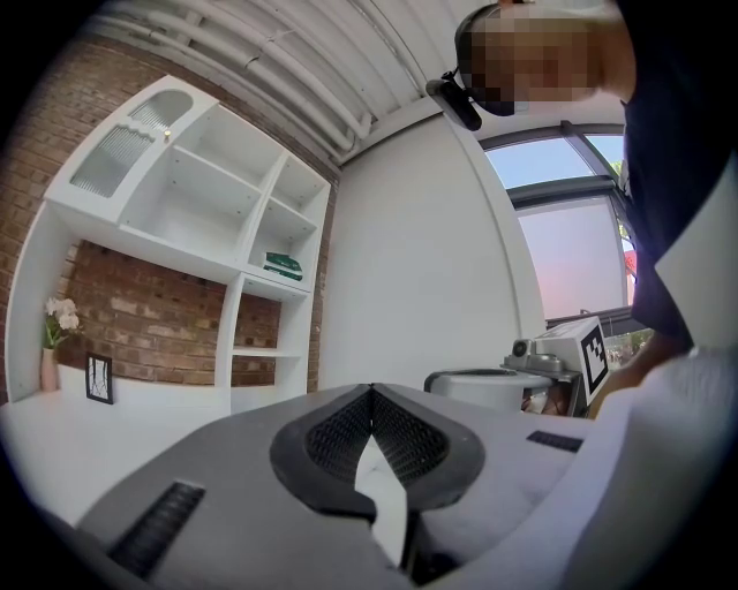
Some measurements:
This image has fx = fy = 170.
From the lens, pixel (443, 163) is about 90.7 centimetres away.
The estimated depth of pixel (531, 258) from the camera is 55.0 centimetres.
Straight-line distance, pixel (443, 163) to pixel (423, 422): 130.1 centimetres.
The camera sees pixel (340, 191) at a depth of 147.1 centimetres.
